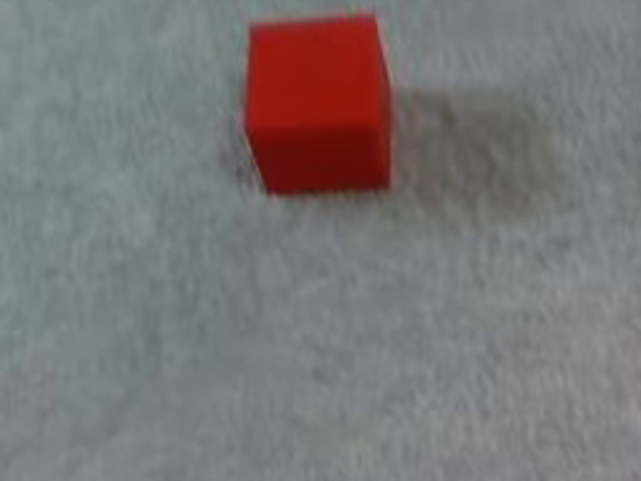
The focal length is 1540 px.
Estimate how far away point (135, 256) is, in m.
0.478
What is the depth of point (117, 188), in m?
0.492
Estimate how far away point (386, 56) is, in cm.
49.7
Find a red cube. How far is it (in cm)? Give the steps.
Pixel: (315, 74)
Endpoints: (317, 18), (317, 191)
Size in pixels = 191 - 18 = 173 px
Physical size ≈ 5.2 cm
Distance = focal length * physical size / size in pixels = 1540 * 5.2 / 173 = 46.3 cm
